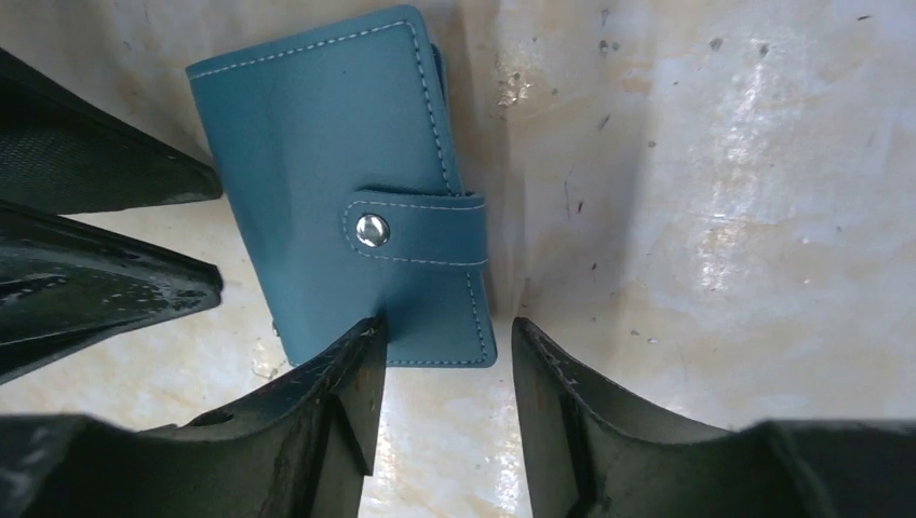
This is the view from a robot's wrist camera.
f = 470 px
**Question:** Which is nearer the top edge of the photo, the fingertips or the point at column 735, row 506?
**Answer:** the fingertips

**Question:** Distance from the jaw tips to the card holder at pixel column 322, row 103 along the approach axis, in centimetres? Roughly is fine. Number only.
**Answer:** 3

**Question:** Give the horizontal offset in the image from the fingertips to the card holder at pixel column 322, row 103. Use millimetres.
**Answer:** left: 31

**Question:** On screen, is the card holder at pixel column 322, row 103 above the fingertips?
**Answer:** yes

